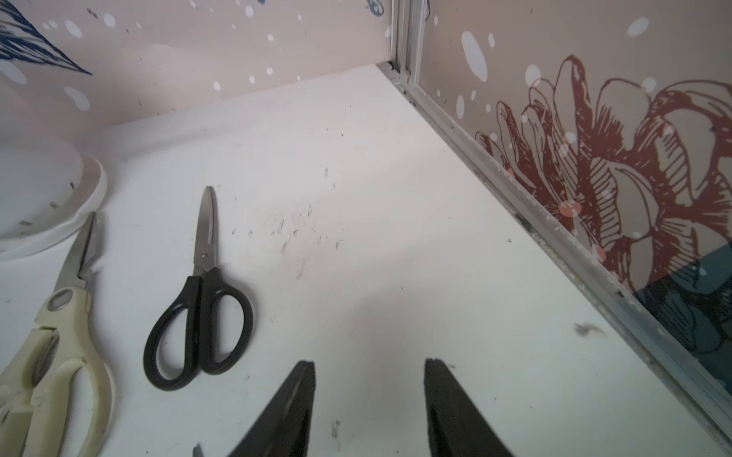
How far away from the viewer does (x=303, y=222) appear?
9.13 inches

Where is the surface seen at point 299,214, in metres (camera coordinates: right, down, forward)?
(-0.060, -0.012, 0.237)

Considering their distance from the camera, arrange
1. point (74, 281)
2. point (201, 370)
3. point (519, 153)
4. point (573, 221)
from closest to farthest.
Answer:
point (201, 370) < point (74, 281) < point (573, 221) < point (519, 153)

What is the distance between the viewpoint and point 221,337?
174 mm

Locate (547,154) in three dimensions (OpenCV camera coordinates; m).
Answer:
(0.196, -0.073, 0.274)

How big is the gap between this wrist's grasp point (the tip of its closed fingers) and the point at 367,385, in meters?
0.078

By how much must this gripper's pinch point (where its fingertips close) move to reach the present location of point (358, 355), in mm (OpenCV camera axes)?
(-5, 29, 75)

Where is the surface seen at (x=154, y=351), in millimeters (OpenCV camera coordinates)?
(-133, 73, 162)

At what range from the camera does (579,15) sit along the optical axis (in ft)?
0.683

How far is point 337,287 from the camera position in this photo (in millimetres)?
196

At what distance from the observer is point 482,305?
0.624 ft

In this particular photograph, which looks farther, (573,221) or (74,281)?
(573,221)

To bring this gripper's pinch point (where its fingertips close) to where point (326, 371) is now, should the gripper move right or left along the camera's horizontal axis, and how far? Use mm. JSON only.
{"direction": "left", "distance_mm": 25}

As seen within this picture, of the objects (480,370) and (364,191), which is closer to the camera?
(480,370)

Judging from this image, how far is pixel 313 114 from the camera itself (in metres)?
0.334

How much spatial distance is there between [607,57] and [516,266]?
17.0cm

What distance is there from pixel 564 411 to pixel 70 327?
31.5 centimetres

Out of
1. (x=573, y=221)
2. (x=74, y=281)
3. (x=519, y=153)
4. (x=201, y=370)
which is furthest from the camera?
(x=519, y=153)

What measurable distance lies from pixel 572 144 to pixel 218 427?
0.355 m

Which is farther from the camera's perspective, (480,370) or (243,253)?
(243,253)

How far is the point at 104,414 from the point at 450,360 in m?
0.206

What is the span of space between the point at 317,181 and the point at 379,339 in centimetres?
15.6

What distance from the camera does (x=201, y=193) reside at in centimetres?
25.2

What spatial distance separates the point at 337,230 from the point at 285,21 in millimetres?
310

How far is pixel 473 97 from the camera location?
345 millimetres

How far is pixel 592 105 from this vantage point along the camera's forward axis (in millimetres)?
224

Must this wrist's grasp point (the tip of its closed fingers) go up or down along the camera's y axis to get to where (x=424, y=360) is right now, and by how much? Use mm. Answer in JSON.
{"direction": "down", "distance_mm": 31}
